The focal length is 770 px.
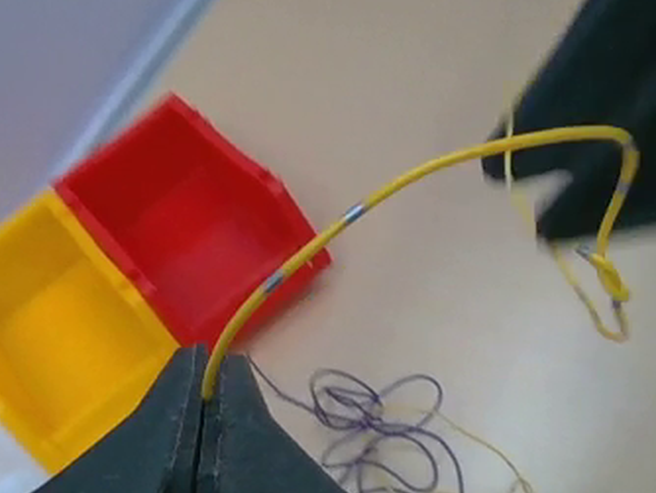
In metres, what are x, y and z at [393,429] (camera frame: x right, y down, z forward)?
(0.042, 0.118, 0.501)

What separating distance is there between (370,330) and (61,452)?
0.225 metres

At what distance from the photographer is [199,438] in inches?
3.77

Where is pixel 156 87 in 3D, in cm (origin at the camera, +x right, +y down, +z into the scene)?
(-16.3, -15.0, 72.0)

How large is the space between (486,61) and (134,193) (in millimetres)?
309

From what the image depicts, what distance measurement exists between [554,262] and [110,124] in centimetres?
41.0

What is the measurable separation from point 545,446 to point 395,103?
1.005 ft

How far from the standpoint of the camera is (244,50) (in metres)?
0.722

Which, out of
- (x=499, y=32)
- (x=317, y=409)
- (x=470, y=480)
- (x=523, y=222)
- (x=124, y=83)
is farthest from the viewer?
(x=124, y=83)

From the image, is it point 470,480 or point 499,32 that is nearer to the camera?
point 470,480

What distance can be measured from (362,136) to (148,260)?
0.201 m

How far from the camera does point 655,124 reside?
18.4 centimetres

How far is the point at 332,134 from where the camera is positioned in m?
0.647

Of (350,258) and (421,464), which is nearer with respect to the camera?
(421,464)

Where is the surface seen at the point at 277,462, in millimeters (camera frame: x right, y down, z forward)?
(-6, 25, 88)

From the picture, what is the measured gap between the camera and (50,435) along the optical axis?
515 mm

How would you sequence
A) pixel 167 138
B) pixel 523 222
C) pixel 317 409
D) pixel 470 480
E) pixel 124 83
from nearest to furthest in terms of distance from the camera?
pixel 470 480
pixel 317 409
pixel 523 222
pixel 167 138
pixel 124 83

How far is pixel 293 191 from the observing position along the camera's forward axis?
0.622m

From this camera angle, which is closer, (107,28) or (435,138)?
(435,138)

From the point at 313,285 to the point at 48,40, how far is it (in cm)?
30.5

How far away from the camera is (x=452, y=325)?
0.534 m

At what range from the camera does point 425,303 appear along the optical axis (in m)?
0.547

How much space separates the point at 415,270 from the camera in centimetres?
56.3
